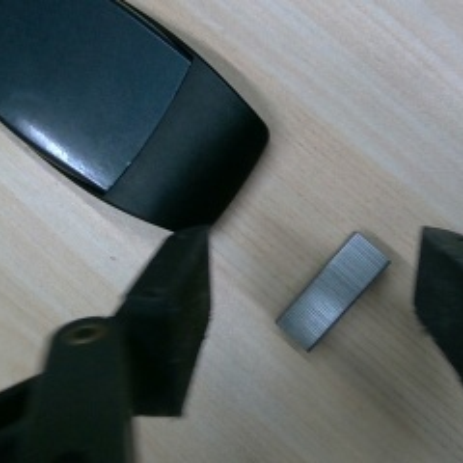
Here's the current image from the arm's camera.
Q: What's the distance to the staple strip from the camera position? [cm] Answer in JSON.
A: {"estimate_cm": 12.1}
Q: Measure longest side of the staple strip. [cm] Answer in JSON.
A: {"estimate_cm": 3.6}
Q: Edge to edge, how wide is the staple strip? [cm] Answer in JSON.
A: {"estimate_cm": 1.3}
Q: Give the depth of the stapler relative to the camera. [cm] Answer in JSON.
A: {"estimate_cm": 11.5}
